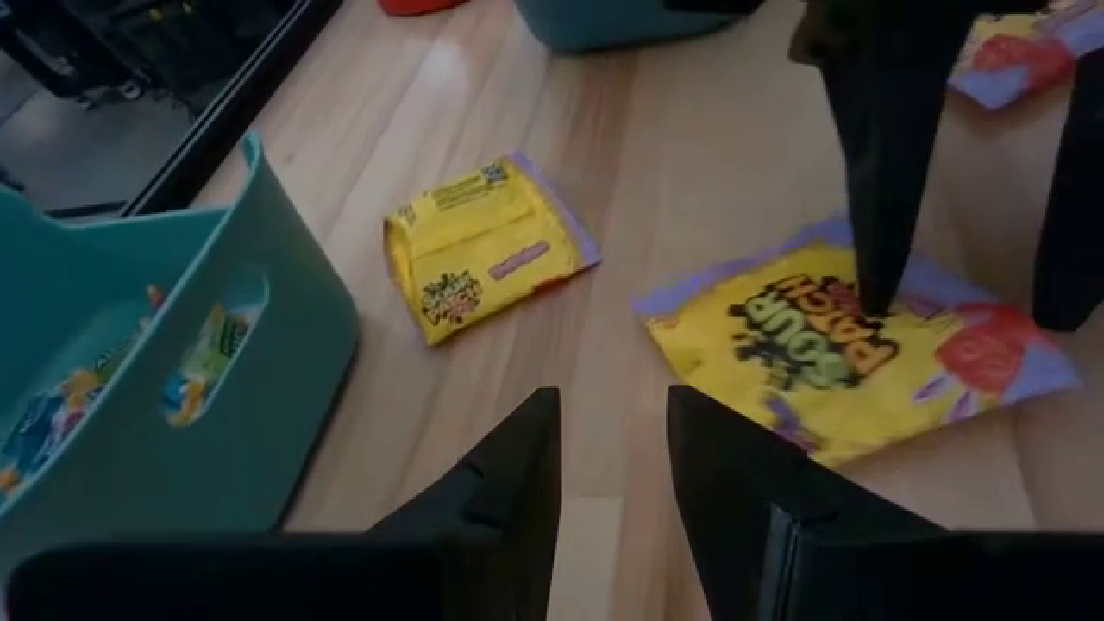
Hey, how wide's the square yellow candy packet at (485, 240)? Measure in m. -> about 0.072 m
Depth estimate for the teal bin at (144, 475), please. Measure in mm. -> about 135 mm
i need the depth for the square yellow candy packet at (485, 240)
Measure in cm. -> about 22.0 cm
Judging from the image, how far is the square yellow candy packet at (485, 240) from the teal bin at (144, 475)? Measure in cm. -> about 13.1 cm
